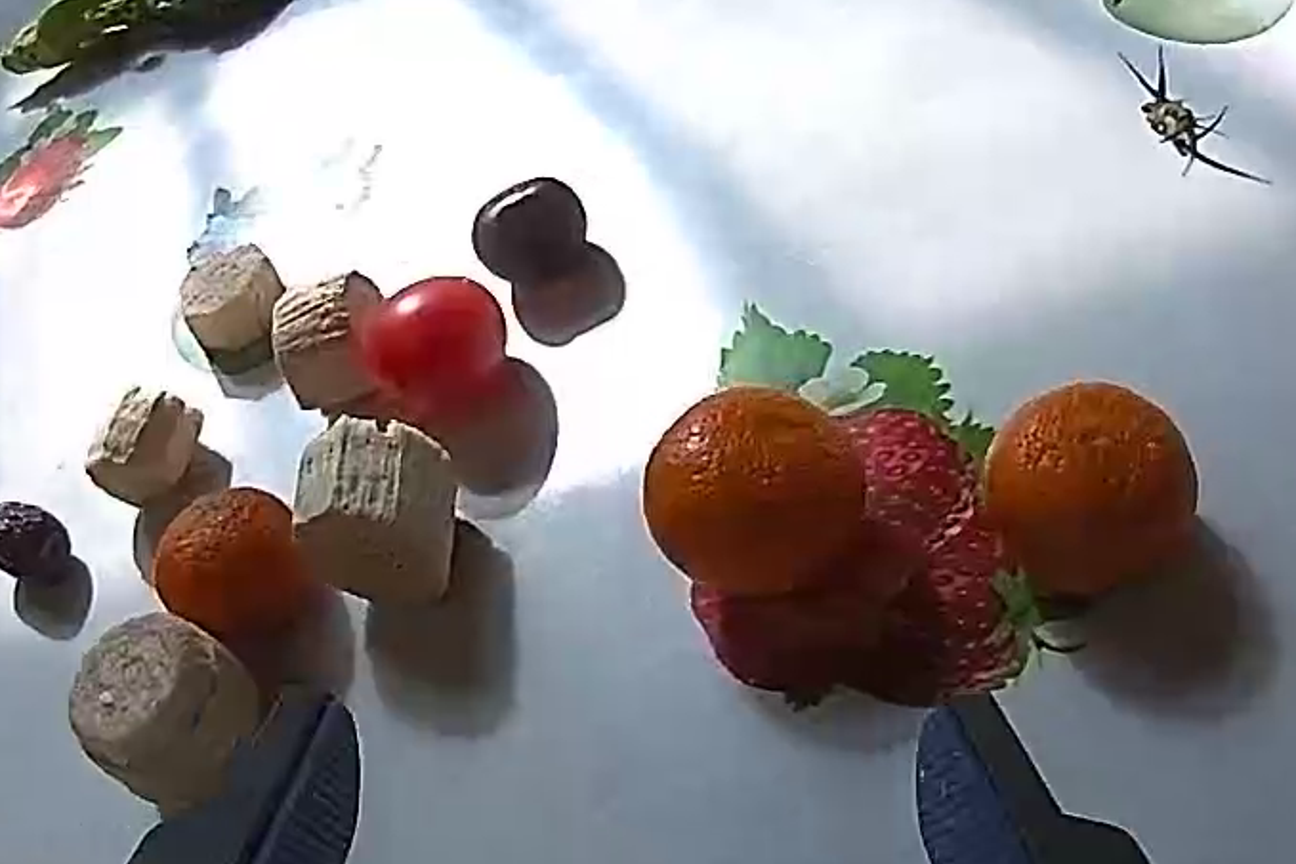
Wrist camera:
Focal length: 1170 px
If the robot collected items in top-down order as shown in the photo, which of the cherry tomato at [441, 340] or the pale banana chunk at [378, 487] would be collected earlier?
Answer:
the cherry tomato
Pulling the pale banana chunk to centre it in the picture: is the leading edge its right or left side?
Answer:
right
